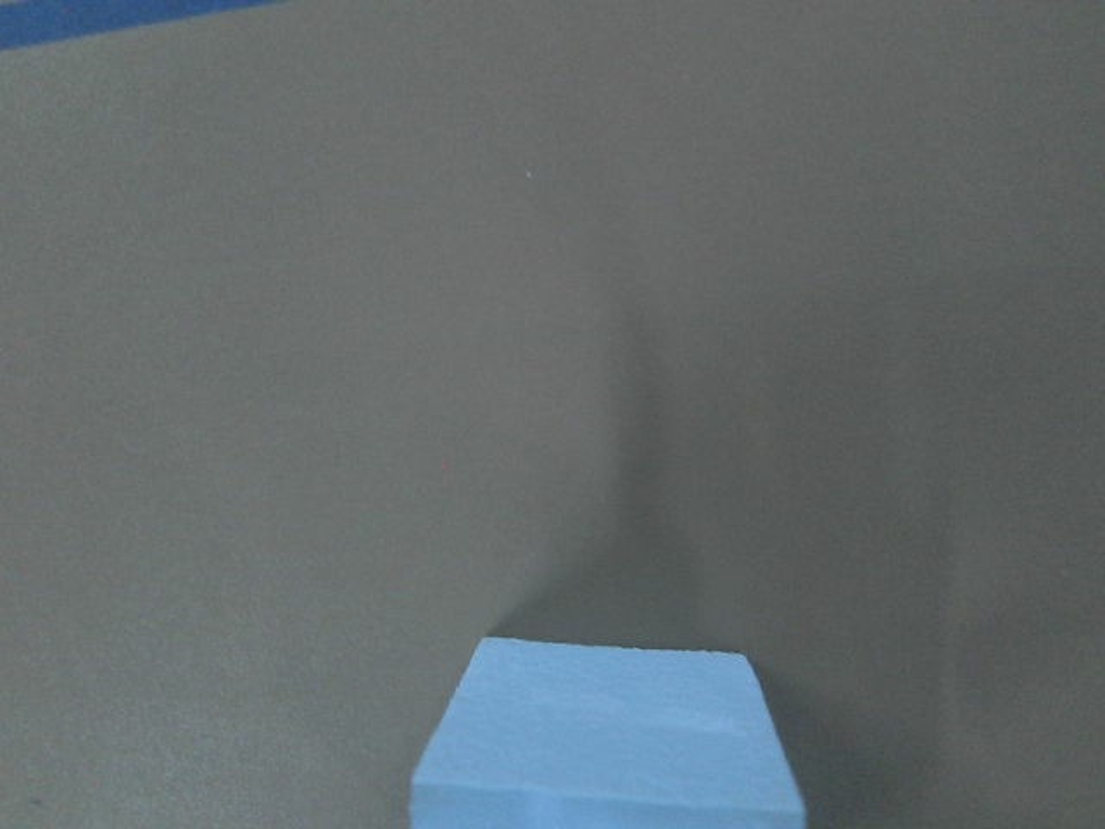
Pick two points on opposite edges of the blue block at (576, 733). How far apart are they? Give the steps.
Actual span: about 6.0 cm
Opposite edges: (435, 733), (774, 733)
Span in the image = 774 - 435 = 339 px
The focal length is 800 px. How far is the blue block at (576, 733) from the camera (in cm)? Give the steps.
Depth = focal length * actual span / span in the image = 800 * 6.0 / 339 = 14.2 cm
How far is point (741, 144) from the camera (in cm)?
16.8
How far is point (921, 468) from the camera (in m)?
0.171
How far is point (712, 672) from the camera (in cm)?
16.8
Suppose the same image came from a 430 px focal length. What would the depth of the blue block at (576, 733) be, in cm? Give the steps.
Depth = focal length * actual span / span in the image = 430 * 6.0 / 339 = 7.6 cm
